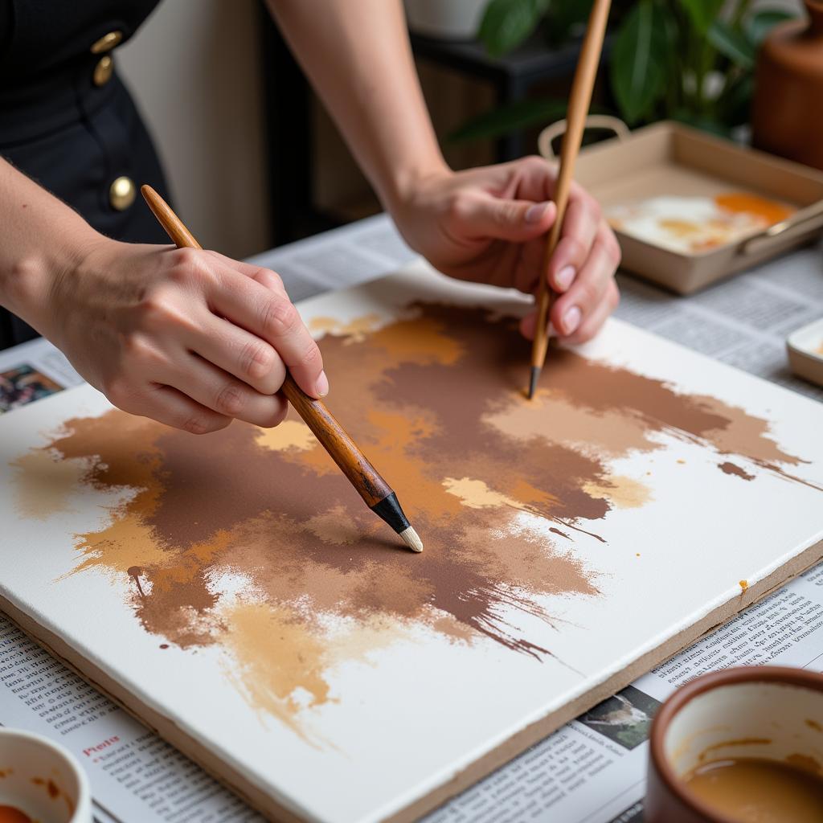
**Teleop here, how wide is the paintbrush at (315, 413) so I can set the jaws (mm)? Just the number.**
12

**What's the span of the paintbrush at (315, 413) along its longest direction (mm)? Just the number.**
215

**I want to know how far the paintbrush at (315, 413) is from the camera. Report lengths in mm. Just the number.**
778

